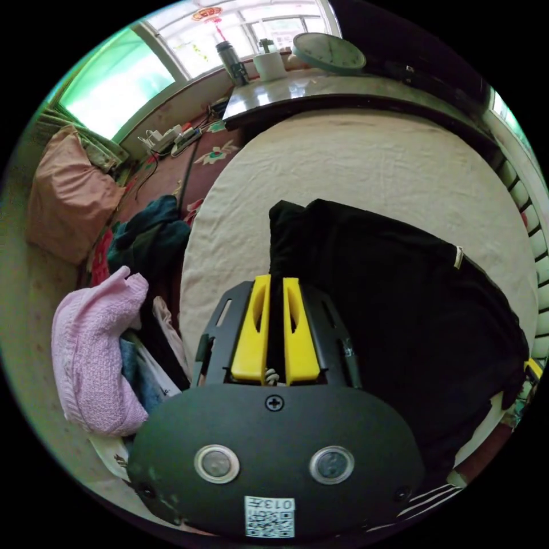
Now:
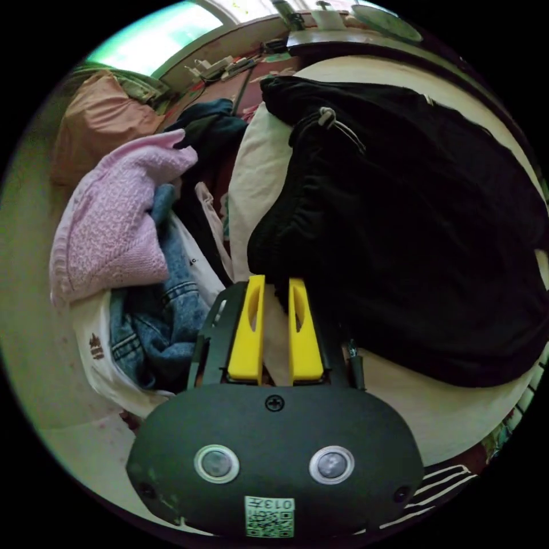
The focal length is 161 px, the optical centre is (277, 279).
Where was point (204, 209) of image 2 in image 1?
[164, 330]
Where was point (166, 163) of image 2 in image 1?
[120, 315]
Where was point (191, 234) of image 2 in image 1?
[158, 362]
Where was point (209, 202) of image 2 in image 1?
[167, 320]
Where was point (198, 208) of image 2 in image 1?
[159, 331]
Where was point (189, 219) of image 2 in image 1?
[154, 346]
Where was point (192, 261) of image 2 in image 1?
[165, 391]
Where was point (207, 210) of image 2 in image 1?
[167, 331]
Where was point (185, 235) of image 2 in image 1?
[153, 366]
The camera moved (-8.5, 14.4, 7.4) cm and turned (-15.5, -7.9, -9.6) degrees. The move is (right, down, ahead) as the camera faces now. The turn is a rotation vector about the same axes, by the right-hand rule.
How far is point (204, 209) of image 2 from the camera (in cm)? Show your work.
In image 1: (164, 330)
Lens distortion: too large to triangulate
Depth ≈ 32.8 cm
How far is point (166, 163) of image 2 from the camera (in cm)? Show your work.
In image 1: (120, 315)
Lens distortion: too large to triangulate
Depth ≈ 18.4 cm
